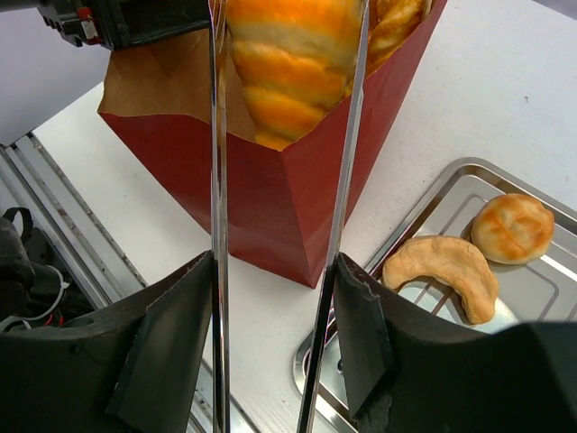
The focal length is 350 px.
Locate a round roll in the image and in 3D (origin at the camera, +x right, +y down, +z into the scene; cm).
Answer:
[512,226], at (23.1, 0.5, 36.2)

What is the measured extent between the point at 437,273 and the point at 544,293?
121 mm

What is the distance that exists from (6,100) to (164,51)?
45.6 cm

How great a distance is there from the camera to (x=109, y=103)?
206 mm

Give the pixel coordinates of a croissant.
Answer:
(446, 270)

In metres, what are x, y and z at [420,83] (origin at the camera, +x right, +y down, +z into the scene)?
(0.189, -0.199, 0.505)

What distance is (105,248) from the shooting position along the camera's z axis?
46.9cm

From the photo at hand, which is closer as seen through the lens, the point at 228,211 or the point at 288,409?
the point at 228,211

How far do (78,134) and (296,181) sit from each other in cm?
48.9

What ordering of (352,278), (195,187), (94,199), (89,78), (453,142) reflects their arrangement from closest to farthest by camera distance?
1. (352,278)
2. (195,187)
3. (453,142)
4. (94,199)
5. (89,78)

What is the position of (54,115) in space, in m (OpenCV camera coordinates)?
(-0.379, -0.171, 0.564)

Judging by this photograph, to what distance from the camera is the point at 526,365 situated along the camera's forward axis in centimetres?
3.4

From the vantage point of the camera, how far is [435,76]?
507mm

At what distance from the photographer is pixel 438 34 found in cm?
53.7

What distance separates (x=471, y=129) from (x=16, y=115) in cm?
69.2

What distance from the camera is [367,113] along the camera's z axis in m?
0.221

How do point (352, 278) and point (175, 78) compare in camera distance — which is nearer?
point (352, 278)

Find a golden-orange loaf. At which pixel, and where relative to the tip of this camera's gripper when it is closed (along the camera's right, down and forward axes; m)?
(293, 63), offset (0.009, -0.097, 0.030)

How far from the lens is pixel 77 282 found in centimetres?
44.5

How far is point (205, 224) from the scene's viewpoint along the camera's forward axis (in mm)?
322

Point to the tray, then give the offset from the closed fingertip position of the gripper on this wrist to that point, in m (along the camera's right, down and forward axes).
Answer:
(541, 298), offset (0.277, 0.065, 0.225)
